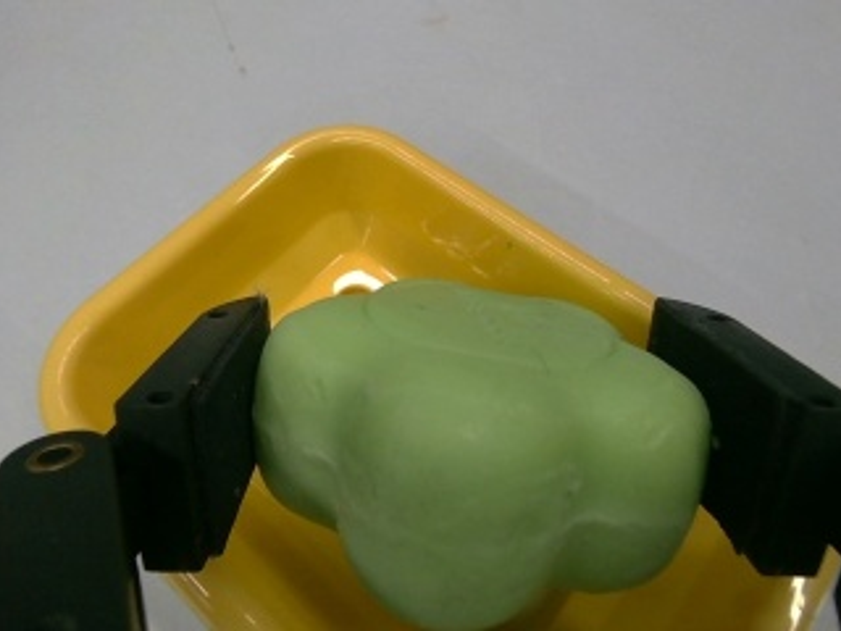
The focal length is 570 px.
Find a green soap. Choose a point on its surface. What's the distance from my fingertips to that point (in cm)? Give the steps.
Where the fingertips would meet: at (454, 348), depth: about 11.2 cm
Green soap: at (482, 437), depth: about 6.2 cm
Forward = object depth - fingertip depth = 6.2 - 11.2 = -5.0 cm
Right of the fingertips: about -0.1 cm
Down from the fingertips: about 0.7 cm
Total distance = sqrt(forward^2 + right^2 + down^2) = sqrt((-5.0)^2 + (-0.1)^2 + 0.7^2) = 5.0 cm
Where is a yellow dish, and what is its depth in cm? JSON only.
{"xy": [350, 216], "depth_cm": 14.2}
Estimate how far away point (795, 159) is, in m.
0.17
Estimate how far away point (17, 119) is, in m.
0.19
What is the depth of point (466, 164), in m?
0.17
